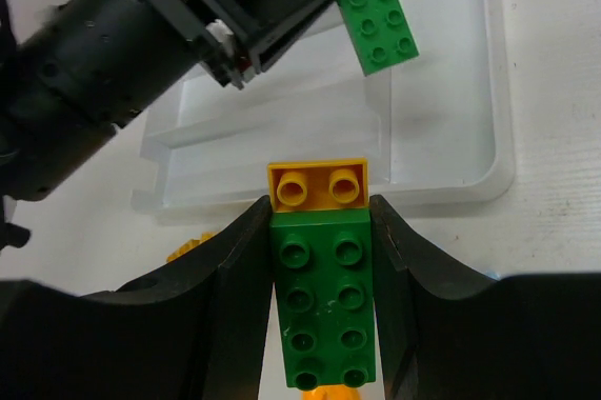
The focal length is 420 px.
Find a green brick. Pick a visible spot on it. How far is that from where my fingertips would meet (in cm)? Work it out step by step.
Where the fingertips would meet: at (324, 204), depth ≈ 14.9 cm
Green brick: at (380, 32), depth ≈ 22.3 cm
Forward = object depth - fingertip depth = 22.3 - 14.9 = 7.4 cm
Right of the fingertips ≈ 2.8 cm
Down from the fingertips ≈ -8.3 cm
Straight-line distance = sqrt(forward^2 + right^2 + down^2) = sqrt(7.4^2 + 2.8^2 + (-8.3)^2) = 11.5 cm
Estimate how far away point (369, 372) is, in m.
0.13
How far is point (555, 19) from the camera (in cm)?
26.0
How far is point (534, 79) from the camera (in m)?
0.26
